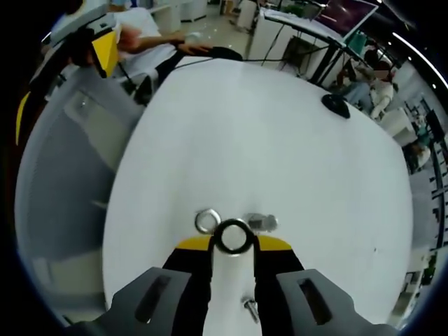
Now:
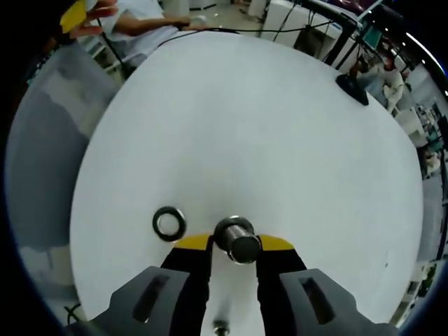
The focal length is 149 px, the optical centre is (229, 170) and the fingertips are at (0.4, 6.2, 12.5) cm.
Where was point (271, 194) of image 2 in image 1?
[269, 202]
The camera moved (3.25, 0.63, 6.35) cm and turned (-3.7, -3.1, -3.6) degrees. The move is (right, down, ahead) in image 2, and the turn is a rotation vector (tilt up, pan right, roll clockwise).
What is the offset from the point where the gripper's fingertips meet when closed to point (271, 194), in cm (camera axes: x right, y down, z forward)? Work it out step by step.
Same point in image 1: (269, 202)
Lens distortion: small
With the camera's turn undone = (269, 202) rotated by (3.7, 3.1, 3.6) degrees = (275, 195)
Disparity in x = 275 - 271 = 4 px, too small to triangulate
Estimated depth ≈ 14.3 cm
Right of the camera ≈ 4.3 cm
Down from the camera ≈ 2.4 cm
Offset = (right, down, depth) - fingertips = (4.3, 2.4, 14.3) - (0.4, 6.2, 12.5) = (3.9, -3.8, 1.8) cm
If I closed now, would that point be between the fingertips? no
